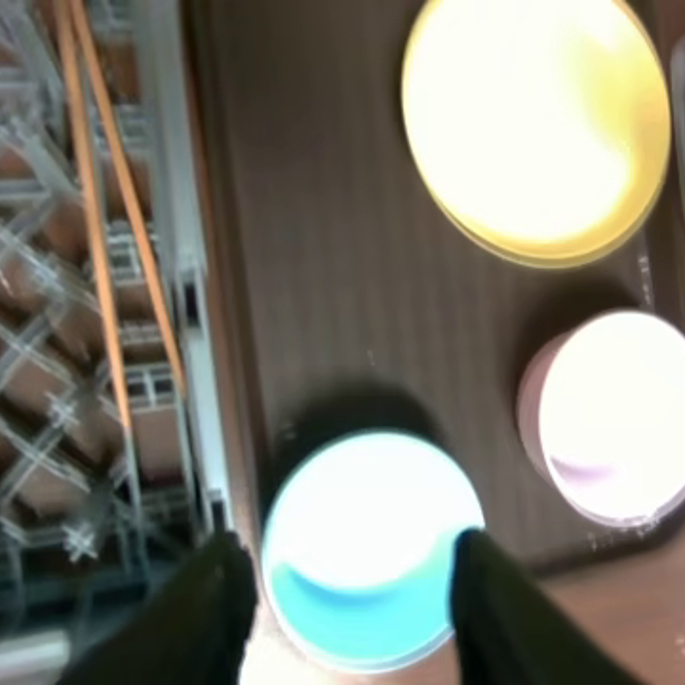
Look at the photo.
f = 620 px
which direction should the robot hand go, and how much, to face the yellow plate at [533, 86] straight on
right by 12 centimetres, then up by 5 centimetres

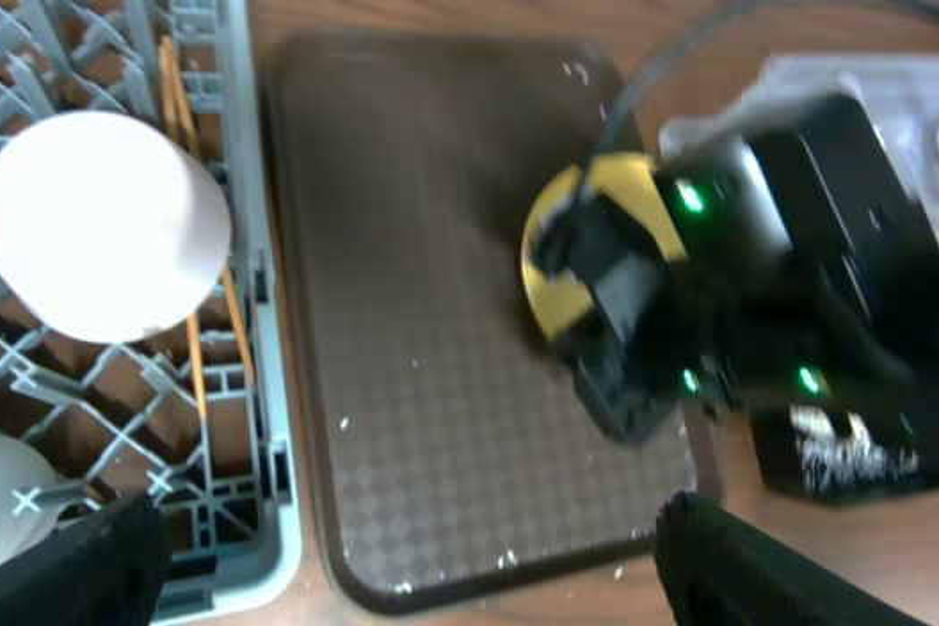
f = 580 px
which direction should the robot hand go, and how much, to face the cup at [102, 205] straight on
left by 14 centimetres, then up by 0 centimetres

